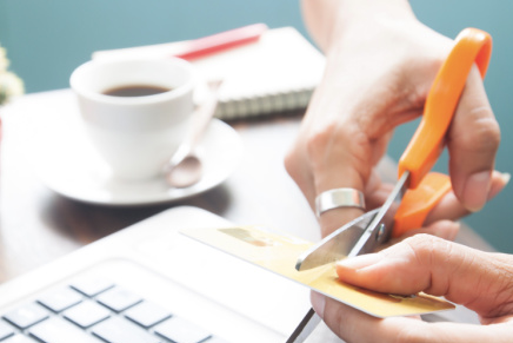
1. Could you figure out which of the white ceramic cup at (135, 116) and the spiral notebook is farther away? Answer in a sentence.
The spiral notebook, it's more distant.
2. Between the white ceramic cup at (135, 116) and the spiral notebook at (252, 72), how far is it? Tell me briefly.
Estimated: 153 millimetres.
